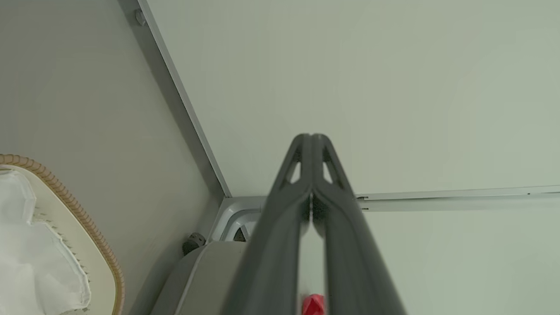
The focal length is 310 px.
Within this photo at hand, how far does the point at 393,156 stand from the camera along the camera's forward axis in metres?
0.78

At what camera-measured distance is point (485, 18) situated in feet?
1.73

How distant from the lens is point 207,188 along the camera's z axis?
1002mm

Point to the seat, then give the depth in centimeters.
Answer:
(181, 308), 68.7 centimeters

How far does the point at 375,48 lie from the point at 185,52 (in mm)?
416

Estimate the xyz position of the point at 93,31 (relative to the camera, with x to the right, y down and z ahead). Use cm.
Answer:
(-36.5, -24.7, 59.8)

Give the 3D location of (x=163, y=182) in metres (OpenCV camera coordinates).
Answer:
(-0.288, 0.060, 0.795)

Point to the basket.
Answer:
(87, 225)

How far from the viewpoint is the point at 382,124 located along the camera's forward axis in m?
0.72

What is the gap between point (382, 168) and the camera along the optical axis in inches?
31.73

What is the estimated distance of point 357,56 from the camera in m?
0.63

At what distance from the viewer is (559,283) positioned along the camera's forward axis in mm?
953

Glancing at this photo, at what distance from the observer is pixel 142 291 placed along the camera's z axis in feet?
2.37

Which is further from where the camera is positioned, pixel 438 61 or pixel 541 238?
pixel 541 238

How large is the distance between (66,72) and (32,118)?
10.4 cm

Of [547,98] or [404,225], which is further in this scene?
[404,225]

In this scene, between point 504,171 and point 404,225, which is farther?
point 404,225

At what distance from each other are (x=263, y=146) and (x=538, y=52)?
0.64m

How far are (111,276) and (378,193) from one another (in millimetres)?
656
